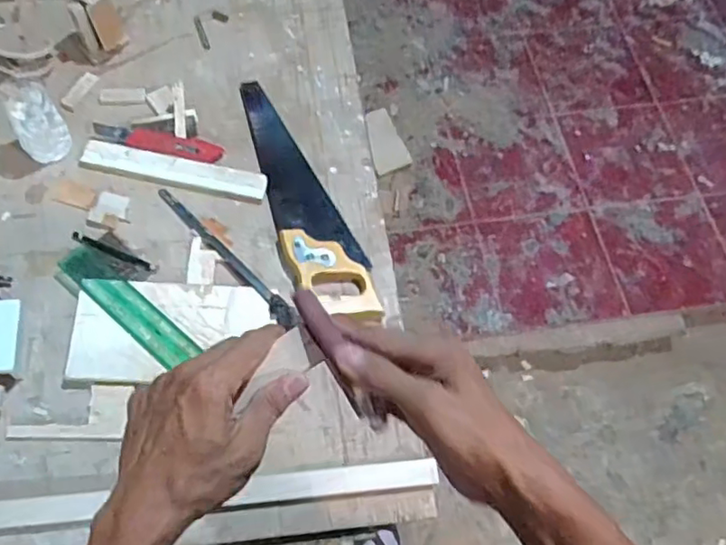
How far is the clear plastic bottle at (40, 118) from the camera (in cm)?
82.1
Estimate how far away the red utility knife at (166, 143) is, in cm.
85.4
